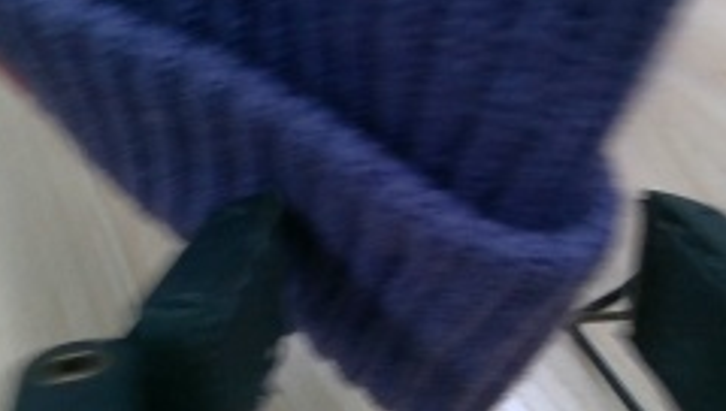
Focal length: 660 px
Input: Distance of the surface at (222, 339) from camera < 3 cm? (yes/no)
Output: no
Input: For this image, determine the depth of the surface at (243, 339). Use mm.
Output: Around 79 mm.
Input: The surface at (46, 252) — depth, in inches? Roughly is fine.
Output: The depth is 11 in.
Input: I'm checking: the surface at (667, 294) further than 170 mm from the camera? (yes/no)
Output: no
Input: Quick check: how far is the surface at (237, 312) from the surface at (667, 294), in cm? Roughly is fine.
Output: About 6 cm, straight-line.
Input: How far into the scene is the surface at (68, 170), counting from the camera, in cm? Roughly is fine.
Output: About 31 cm from the camera.
